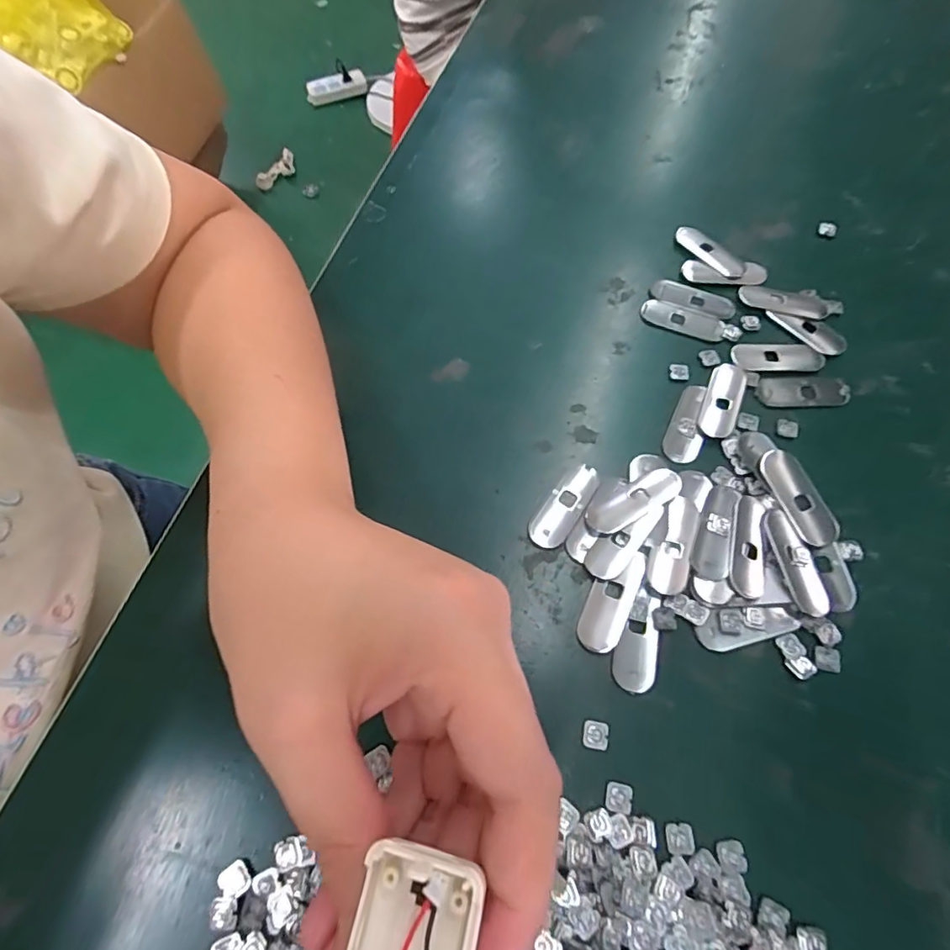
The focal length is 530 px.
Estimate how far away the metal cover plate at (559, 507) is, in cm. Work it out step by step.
Edge pixels: (588, 467), (537, 547)
Actual size ≈ 4.8 cm
Apparent size = √((588 − 537)² + (547 − 467)²) = 95 px
Depth = focal length × actual size ÷ apparent size = 530 × 4.8 ÷ 95 = 26.8 cm
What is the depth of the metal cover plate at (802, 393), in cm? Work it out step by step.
Edge pixels: (754, 392), (850, 392)
Actual size ≈ 5.3 cm
Apparent size = 850 − 754 = 96 px
Depth = focal length × actual size ÷ apparent size = 530 × 5.3 ÷ 96 = 29.3 cm
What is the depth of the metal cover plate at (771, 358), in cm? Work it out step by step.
Edge pixels: (730, 358), (825, 358)
Actual size ≈ 5.3 cm
Apparent size = 825 − 730 = 95 px
Depth = focal length × actual size ÷ apparent size = 530 × 5.3 ÷ 95 = 29.6 cm
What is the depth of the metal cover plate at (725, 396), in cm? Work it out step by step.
Edge pixels: (733, 364), (711, 438)
Actual size ≈ 4.2 cm
Apparent size = √((733 − 711)² + (438 − 364)²) = 77 px
Depth = focal length × actual size ÷ apparent size = 530 × 4.2 ÷ 77 = 28.9 cm
